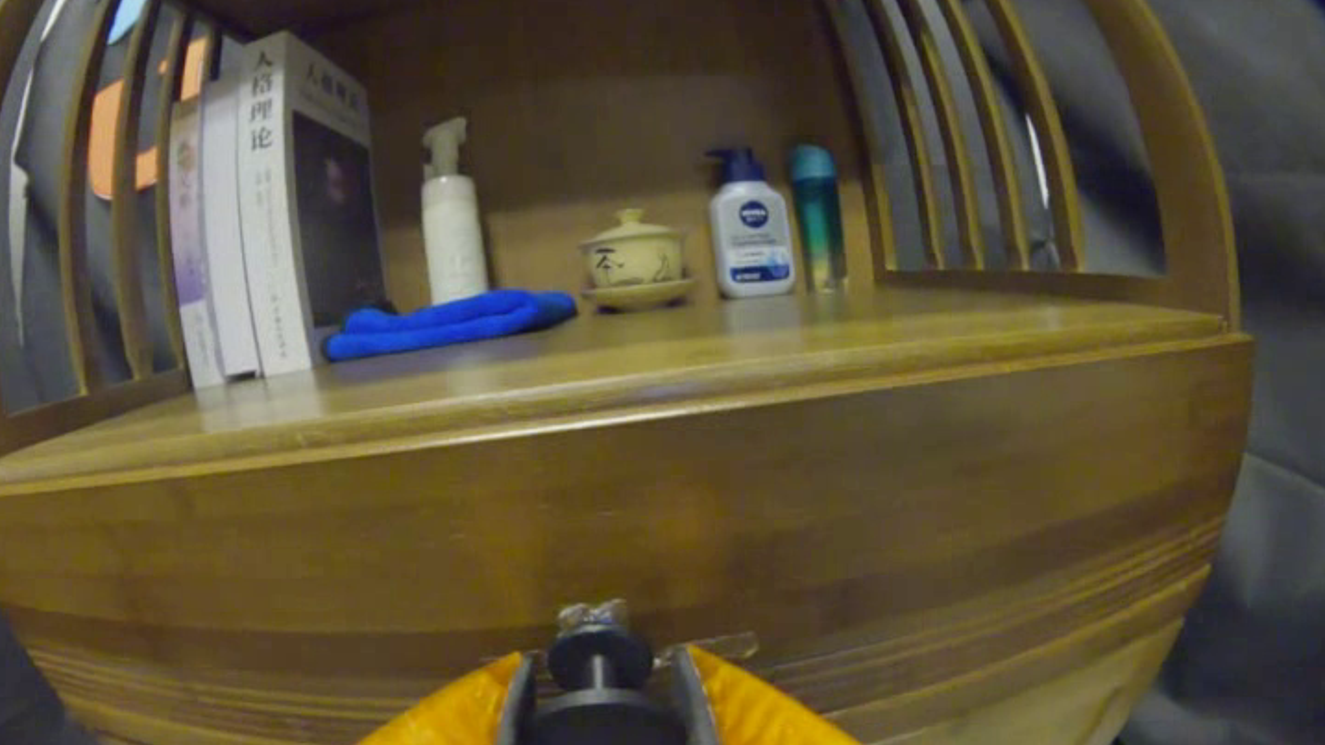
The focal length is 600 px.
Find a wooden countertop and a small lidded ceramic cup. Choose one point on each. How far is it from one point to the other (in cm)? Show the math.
Wooden countertop: at (893, 352), depth ≈ 13.0 cm
Small lidded ceramic cup: at (634, 257), depth ≈ 38.8 cm
Difference across the image ≈ 12.2 cm
Depth difference = 38.8 − 13.0 = 25.8 cm
Total distance = √(difference across the image² + depth difference²) = √(12.2² + 25.8²) = 28.5 cm
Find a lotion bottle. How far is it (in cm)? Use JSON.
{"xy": [751, 226], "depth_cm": 41.9}
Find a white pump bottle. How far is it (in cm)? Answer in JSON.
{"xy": [451, 213], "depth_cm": 40.7}
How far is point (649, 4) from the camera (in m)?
0.40
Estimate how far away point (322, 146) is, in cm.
33.1
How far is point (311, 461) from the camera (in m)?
0.13
